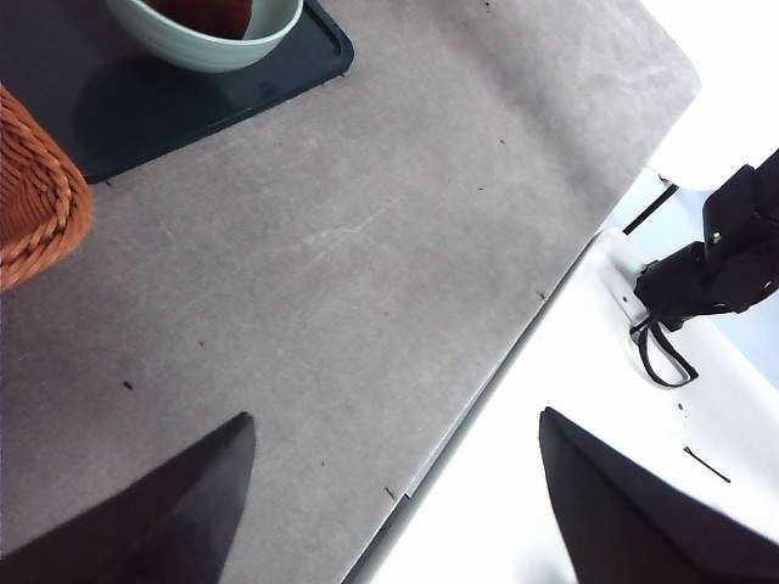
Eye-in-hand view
What's the distance from the claw tips to the wicker basket at (44, 191)? Reply in plain English.
The gap is 21.8 centimetres.
Tell me whether the teal bowl at (179, 45) sits left of the fingers.
Yep.
What is the forward (approach-axis) distance from the jaw tips to the teal bowl at (179, 45)? Reply in plain English.
Still 23.2 centimetres.
